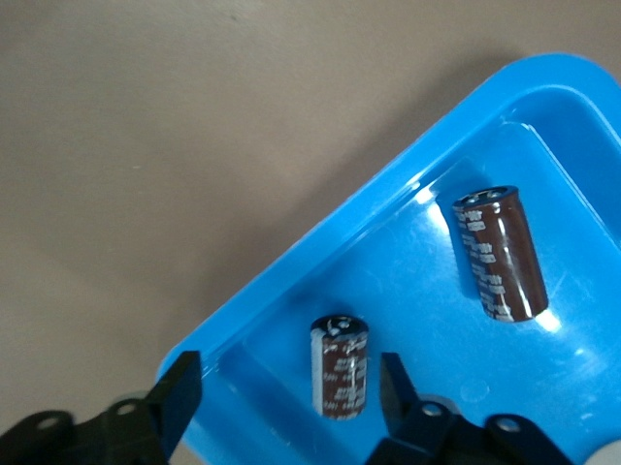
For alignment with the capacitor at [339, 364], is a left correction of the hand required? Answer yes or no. No
